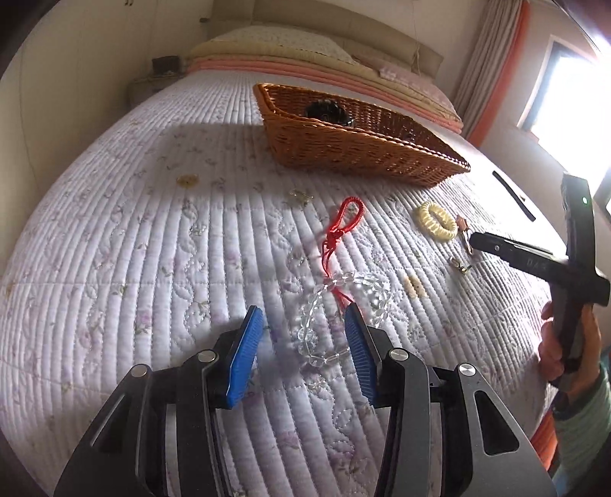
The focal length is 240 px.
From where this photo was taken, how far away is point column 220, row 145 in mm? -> The camera is 239 mm from point column 220, row 145.
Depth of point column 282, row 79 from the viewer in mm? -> Its depth is about 753 mm.
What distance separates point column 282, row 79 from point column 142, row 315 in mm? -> Straight line: 977 mm.
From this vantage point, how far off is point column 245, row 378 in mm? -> 81 mm or so.
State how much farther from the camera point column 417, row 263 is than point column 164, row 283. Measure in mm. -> I'd say 65 mm.
